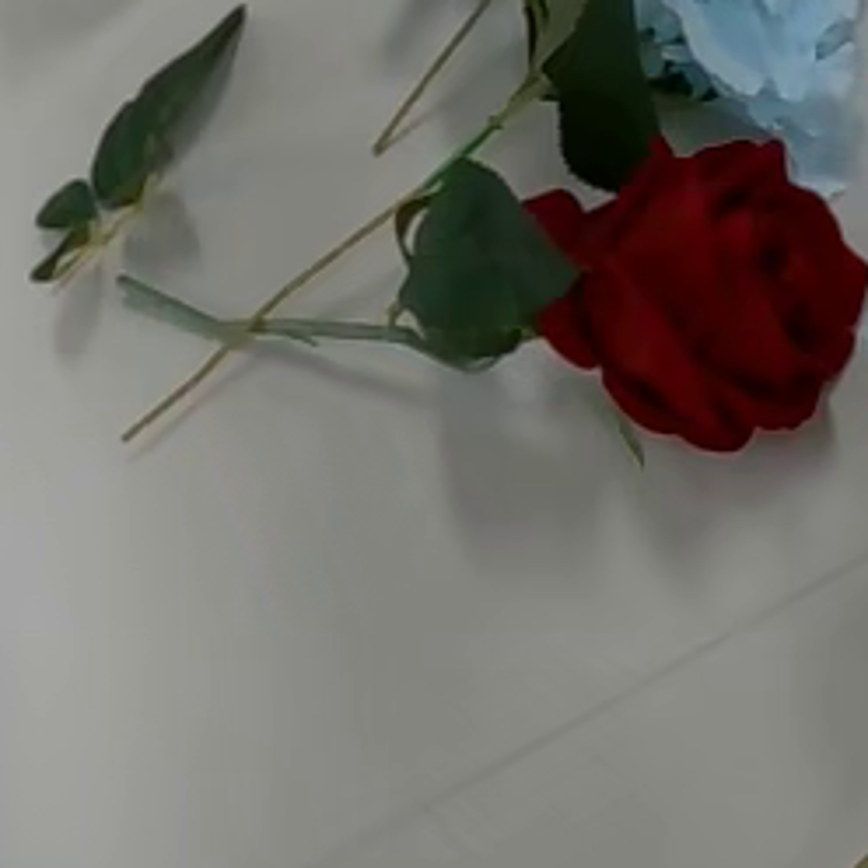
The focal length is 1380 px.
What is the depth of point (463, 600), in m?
0.406
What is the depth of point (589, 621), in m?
0.385
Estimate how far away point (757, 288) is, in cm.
33.3
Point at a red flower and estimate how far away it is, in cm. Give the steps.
Location: (722, 295)
Edge pixels: (565, 356), (841, 235)
Apparent size = sqrt((841 - 565)^2 + (356 - 235)^2) = 301 px
Real size ≈ 7.7 cm
Distance = focal length * real size / apparent size = 1380 * 7.7 / 301 = 35.3 cm
